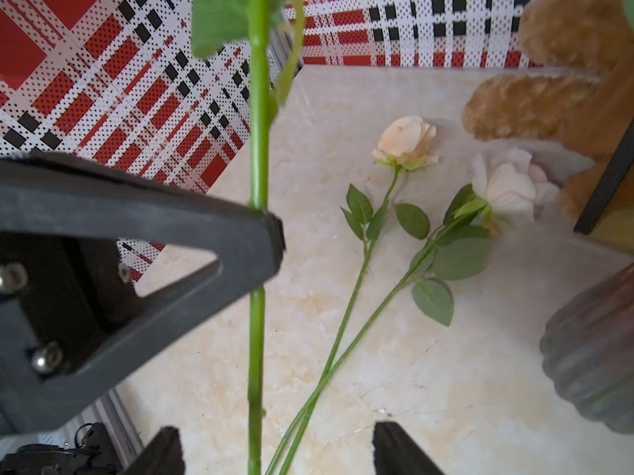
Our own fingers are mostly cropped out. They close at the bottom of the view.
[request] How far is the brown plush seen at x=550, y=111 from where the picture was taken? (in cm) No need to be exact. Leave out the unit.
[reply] 31
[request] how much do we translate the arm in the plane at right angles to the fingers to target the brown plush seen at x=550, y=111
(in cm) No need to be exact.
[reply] right by 27 / up by 8
